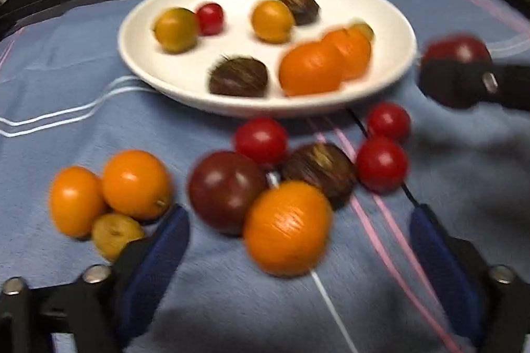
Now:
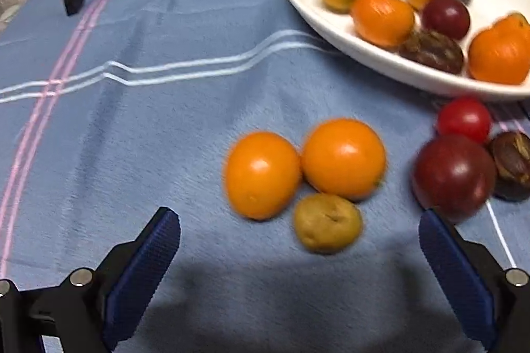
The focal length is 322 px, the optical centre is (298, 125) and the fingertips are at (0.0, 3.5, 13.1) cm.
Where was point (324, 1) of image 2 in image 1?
[160, 44]
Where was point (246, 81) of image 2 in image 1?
[87, 126]
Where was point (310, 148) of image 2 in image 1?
[103, 177]
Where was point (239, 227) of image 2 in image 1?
[69, 245]
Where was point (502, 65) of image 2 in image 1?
[305, 78]
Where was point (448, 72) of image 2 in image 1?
[242, 95]
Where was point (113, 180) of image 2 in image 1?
out of view
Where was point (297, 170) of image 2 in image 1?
[98, 195]
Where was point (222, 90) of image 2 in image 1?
[71, 135]
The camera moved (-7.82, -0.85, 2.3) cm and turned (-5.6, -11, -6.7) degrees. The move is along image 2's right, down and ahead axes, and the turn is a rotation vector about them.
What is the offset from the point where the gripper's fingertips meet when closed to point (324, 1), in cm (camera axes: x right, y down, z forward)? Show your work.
Same point in image 1: (160, 44)
Lens distortion: too large to triangulate
Depth by eye ≈ 24.6 cm
Right of the camera ≈ 2.1 cm
Down from the camera ≈ -10.0 cm
Offset = (right, down, depth) − fingertips = (2.1, -10.0, 24.6) − (0.0, 3.5, 13.1) = (2.1, -13.5, 11.5) cm
Between the fingers? no
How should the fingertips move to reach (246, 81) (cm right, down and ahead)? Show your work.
Same point in image 1: (87, 126)
Lens distortion: too large to triangulate
Depth by eye ≈ 19.9 cm
Right of the camera = (x − centre x) × depth / focal length = (246 − 298) × 19.9 / 322 = -3.2 cm
Down from the camera = (y − centre y) × depth / focal length = (81 − 125) × 19.9 / 322 = -2.7 cm
Offset = (right, down, depth) − fingertips = (-3.2, -2.7, 19.9) − (0.0, 3.5, 13.1) = (-3.2, -6.2, 6.8) cm
Between the fingers? no
